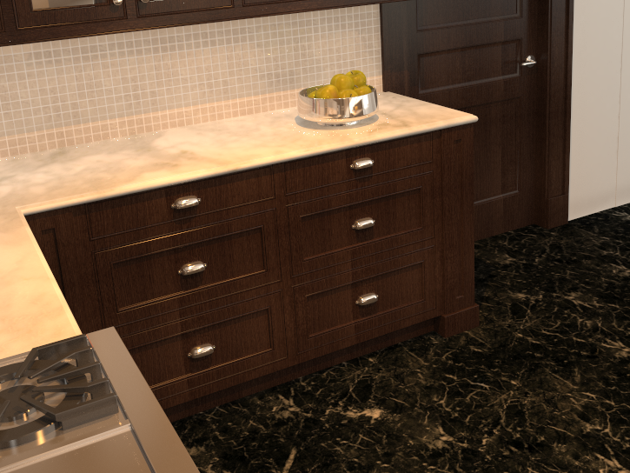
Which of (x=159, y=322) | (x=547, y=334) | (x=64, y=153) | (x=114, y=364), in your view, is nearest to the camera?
(x=114, y=364)

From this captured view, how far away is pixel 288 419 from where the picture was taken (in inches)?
109

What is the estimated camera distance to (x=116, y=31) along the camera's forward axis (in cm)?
251

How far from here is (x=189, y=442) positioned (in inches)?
106

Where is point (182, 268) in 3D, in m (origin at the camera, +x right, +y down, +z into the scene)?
(-0.44, 0.10, 2.57)

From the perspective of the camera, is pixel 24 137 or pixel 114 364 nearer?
pixel 114 364

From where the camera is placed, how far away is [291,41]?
10.3 ft

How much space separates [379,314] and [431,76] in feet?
4.19

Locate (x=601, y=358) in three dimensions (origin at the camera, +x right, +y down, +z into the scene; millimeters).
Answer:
(1090, 458, 2996)

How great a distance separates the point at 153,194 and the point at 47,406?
4.15 feet

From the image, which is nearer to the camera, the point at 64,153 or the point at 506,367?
the point at 64,153

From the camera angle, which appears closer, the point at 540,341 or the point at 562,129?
the point at 540,341

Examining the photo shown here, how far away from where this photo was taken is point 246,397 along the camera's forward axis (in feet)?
9.54

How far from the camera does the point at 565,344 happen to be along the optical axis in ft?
10.2

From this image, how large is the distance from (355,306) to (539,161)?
5.51ft

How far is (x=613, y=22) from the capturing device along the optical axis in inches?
157

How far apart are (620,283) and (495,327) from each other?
72cm

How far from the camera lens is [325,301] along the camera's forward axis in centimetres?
290

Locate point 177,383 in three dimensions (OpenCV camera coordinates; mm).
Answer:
(-467, 492, 2695)

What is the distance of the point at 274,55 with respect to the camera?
313 centimetres

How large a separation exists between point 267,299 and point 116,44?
1099mm

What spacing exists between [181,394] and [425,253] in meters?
1.06

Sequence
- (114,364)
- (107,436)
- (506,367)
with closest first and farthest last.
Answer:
(107,436) < (114,364) < (506,367)
